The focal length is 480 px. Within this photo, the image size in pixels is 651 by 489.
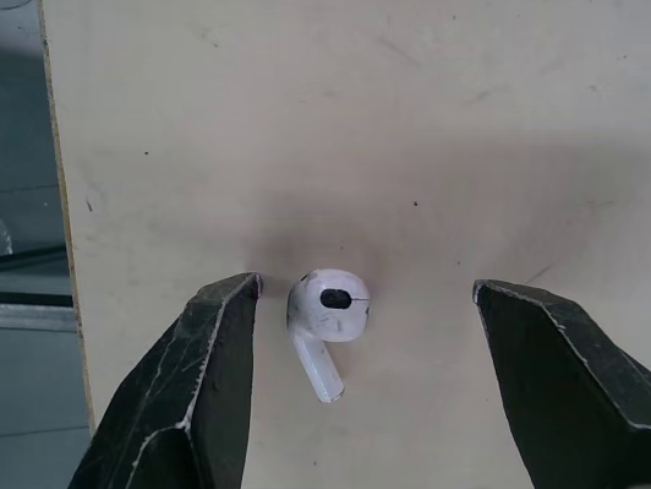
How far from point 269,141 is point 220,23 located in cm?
2.5

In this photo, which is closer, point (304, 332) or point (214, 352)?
point (214, 352)

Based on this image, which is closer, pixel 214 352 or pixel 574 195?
pixel 214 352

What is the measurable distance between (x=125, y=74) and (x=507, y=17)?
7.9cm

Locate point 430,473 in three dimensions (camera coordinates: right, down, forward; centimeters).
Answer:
(2.6, 5.7, 11.8)

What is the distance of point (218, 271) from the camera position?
0.106 metres

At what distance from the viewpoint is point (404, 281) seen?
4.23 inches

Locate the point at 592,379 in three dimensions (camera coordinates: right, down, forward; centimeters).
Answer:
(3.7, 1.9, 6.4)

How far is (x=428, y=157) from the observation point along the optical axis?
0.337 ft

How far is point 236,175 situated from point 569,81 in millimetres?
74

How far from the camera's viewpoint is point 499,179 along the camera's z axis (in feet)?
0.340

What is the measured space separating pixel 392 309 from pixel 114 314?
0.204 feet

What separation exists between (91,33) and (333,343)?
82mm

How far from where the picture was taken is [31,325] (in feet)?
2.499

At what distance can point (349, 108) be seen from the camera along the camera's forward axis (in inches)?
3.94

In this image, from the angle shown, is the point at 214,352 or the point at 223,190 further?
the point at 223,190

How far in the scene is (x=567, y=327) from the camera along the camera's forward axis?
0.242ft

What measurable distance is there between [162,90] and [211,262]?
0.122 feet

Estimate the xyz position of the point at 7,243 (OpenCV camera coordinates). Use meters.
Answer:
(-0.501, -0.002, 0.766)

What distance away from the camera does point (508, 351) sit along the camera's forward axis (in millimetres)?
96

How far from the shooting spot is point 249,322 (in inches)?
4.05
